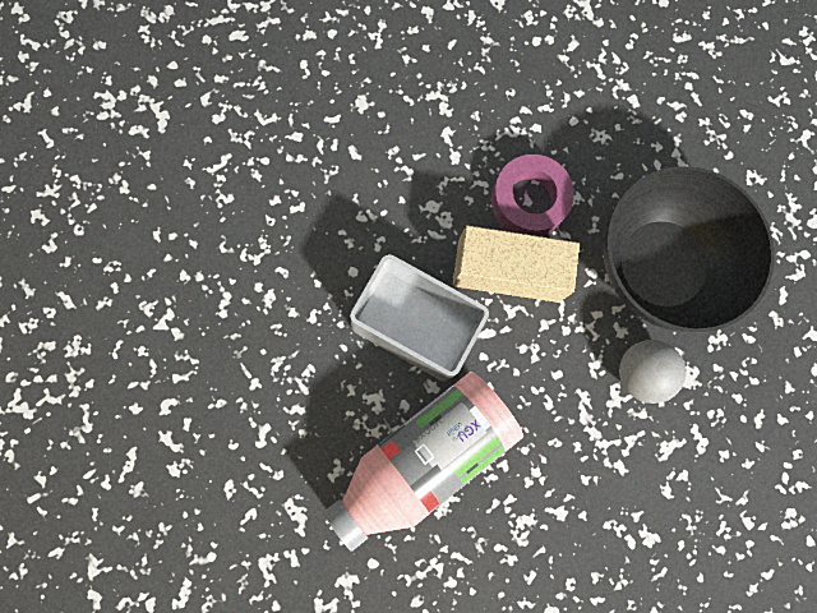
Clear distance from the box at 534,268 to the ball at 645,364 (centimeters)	5.5
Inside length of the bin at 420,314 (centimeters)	7.3
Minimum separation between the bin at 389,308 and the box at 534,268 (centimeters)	1.1
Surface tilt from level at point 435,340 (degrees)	0
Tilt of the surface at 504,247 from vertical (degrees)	90
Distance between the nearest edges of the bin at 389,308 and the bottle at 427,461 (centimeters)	0.4
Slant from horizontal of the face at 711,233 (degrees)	48
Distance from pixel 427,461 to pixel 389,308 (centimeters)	11.7
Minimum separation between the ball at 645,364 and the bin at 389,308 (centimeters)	9.8
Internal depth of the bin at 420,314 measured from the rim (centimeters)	4.0
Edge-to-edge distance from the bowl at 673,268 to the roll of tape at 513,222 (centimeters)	2.8
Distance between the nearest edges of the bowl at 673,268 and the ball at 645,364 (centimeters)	0.9
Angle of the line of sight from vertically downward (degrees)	11
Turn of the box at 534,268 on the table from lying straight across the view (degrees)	8
